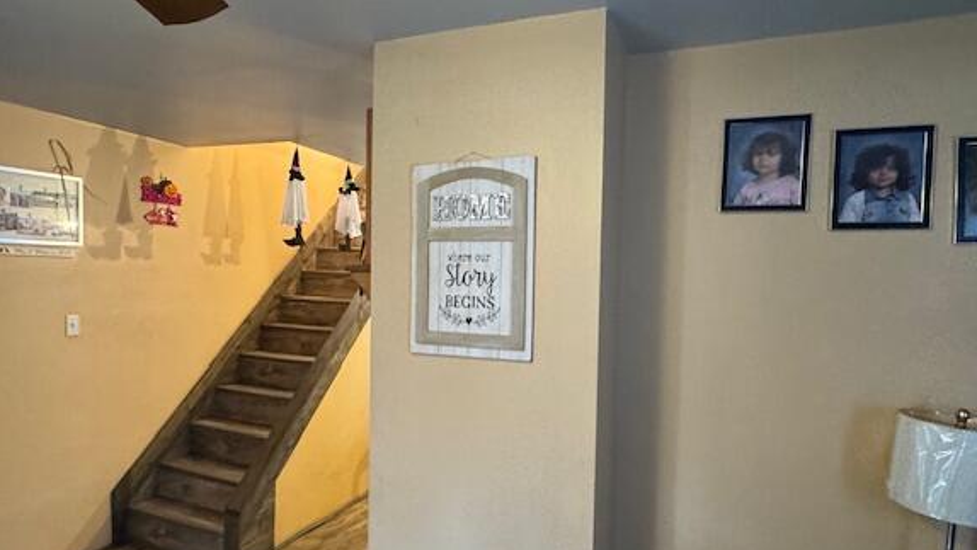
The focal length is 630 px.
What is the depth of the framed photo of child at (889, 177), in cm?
167.3
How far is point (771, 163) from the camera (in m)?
1.788
